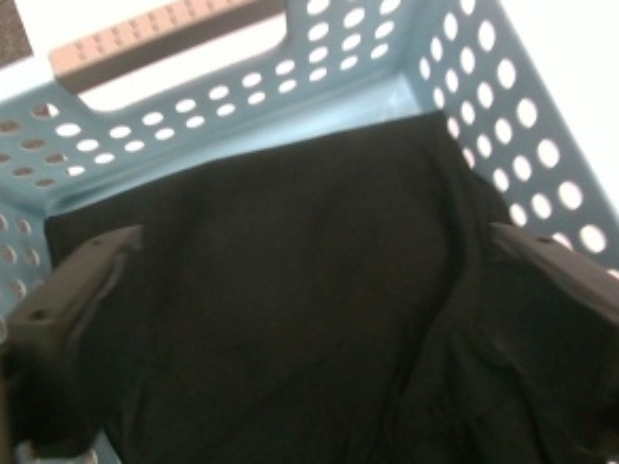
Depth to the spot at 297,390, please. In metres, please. roughly 0.193 metres
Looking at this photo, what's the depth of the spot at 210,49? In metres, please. roughly 0.167 metres
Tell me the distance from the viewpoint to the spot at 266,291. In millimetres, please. roughly 199 millimetres
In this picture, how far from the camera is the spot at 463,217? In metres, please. roughly 0.200 metres
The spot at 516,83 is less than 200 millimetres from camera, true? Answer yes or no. yes
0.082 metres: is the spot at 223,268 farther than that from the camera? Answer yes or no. yes
